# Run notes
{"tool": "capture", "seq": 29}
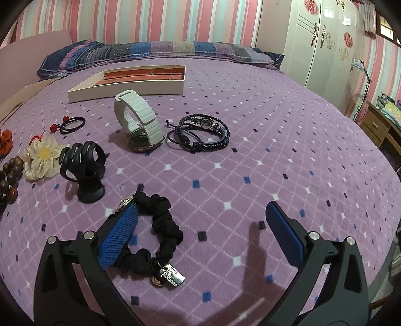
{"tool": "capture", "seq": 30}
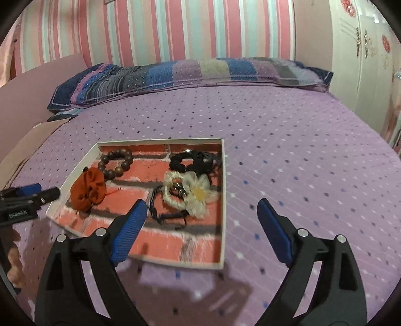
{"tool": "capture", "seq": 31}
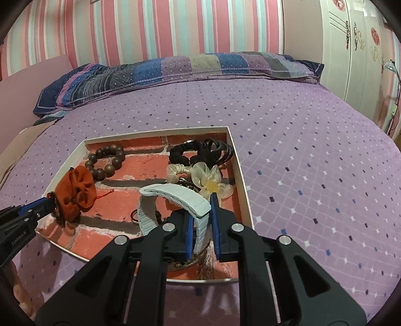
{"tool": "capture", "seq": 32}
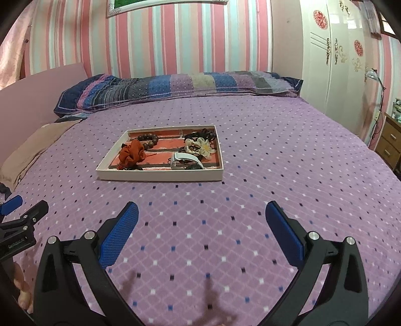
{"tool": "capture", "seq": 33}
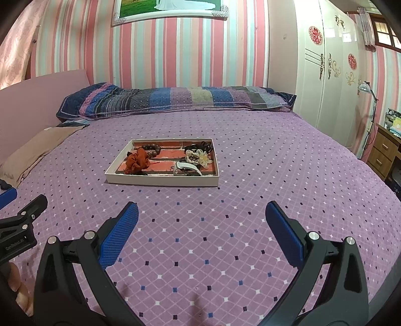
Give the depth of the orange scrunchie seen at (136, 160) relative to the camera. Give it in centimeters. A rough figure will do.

about 44 centimeters

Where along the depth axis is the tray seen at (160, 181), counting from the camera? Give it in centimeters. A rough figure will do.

about 40 centimeters

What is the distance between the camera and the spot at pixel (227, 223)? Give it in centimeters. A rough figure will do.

about 31 centimeters

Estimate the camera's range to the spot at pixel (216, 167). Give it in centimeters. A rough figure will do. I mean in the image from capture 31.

about 20 centimeters

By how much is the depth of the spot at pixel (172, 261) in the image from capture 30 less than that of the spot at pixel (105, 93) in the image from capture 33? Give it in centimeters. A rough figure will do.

113 centimeters

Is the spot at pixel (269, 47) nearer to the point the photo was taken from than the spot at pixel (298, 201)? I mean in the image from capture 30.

no

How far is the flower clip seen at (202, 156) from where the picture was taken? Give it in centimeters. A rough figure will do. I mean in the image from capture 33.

about 50 centimeters

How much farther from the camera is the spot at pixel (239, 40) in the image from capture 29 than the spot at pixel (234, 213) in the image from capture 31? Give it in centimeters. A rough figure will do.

122 centimeters

